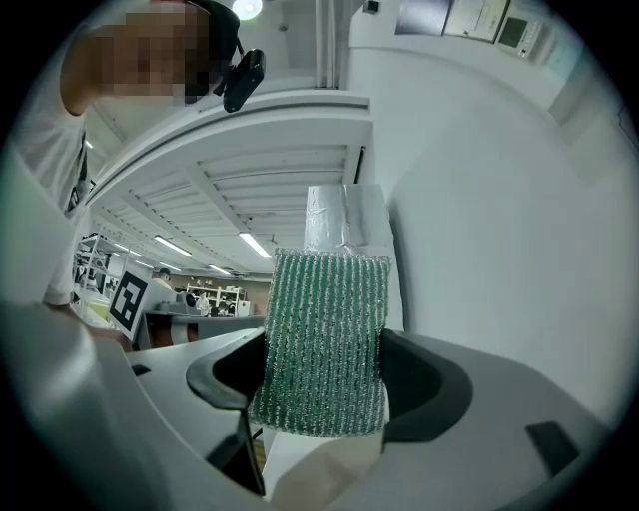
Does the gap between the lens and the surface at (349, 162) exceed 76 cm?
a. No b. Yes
b
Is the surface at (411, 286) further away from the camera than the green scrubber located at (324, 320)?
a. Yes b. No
a
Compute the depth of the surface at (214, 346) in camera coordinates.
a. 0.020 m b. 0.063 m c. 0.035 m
b
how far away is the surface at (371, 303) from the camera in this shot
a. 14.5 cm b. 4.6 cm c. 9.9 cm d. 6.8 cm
c
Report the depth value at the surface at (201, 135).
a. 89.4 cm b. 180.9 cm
a
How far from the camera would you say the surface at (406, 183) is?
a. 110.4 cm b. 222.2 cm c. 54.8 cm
c
